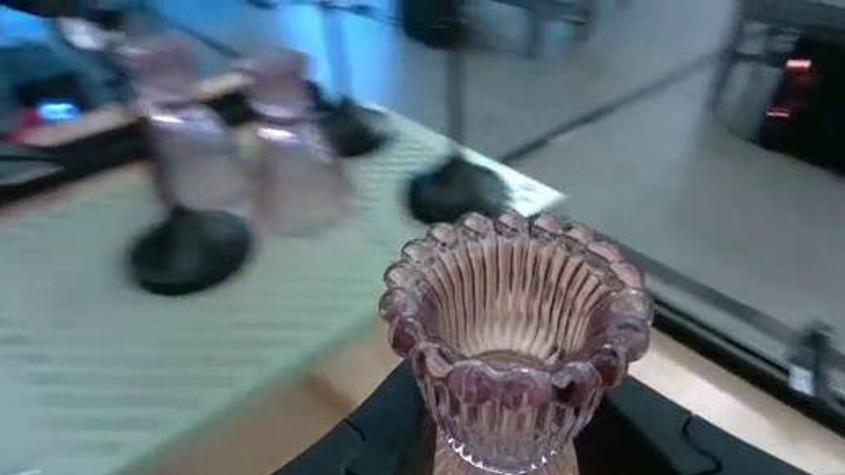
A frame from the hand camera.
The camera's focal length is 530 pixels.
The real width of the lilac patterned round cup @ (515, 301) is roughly 4 centimeters.
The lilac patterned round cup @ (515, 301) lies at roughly 10 centimeters from the camera.
